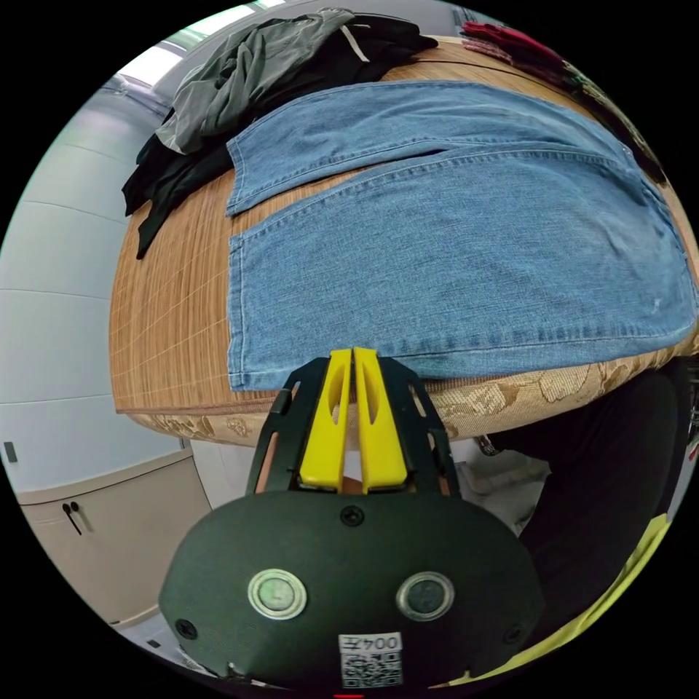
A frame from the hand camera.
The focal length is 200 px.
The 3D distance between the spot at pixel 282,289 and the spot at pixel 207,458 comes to 1.392 m.
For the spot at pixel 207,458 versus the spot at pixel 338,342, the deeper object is the spot at pixel 207,458.
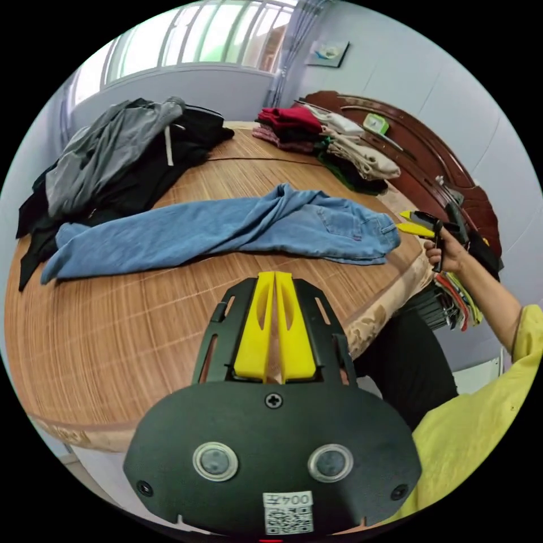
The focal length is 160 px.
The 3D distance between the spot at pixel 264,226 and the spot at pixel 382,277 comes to 0.338 m.
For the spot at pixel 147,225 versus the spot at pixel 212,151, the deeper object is the spot at pixel 212,151.
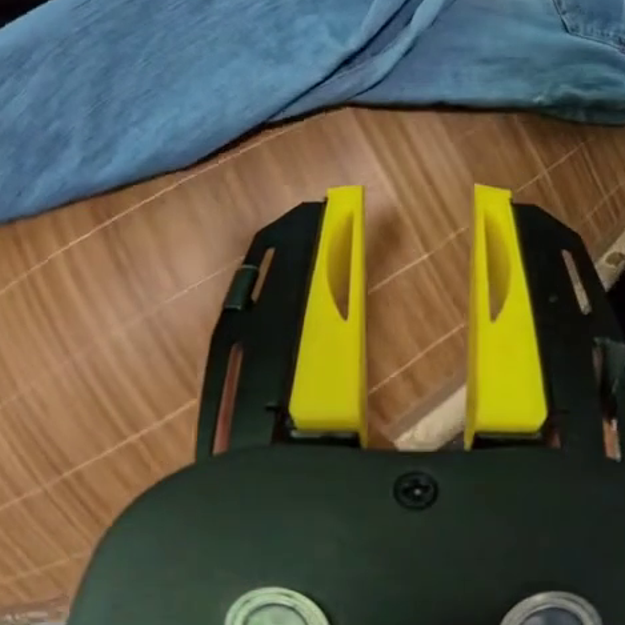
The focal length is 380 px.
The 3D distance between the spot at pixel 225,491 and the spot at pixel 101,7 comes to 0.280 m.
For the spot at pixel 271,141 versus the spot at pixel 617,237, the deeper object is the spot at pixel 617,237.
